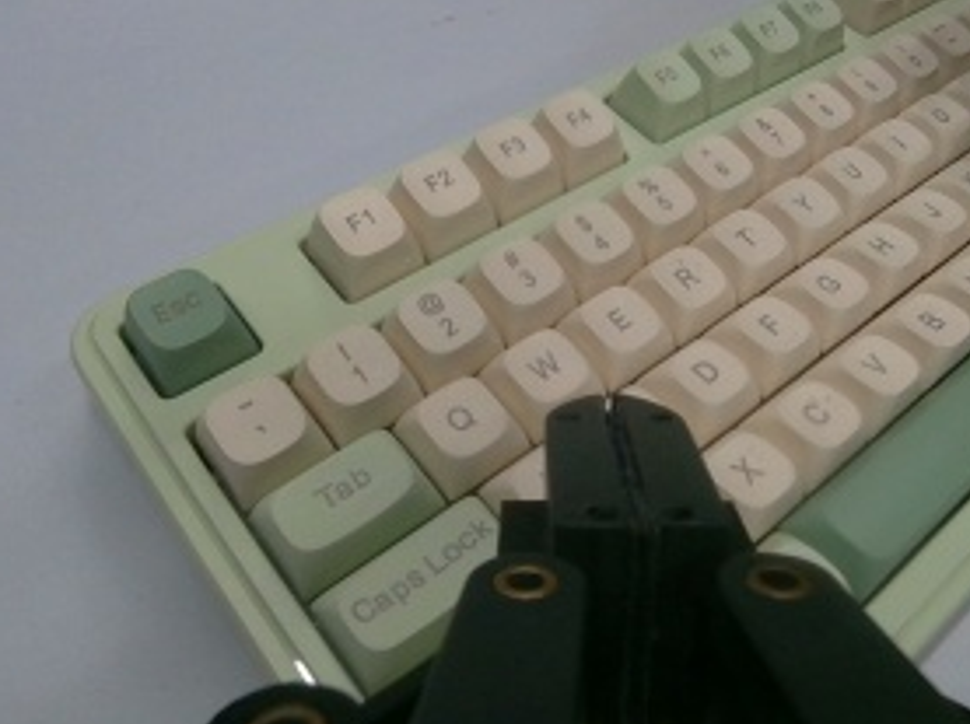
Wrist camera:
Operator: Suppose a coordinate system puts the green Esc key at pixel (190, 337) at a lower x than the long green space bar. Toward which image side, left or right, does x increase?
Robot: Right
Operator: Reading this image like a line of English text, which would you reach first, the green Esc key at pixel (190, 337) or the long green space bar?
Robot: The green Esc key
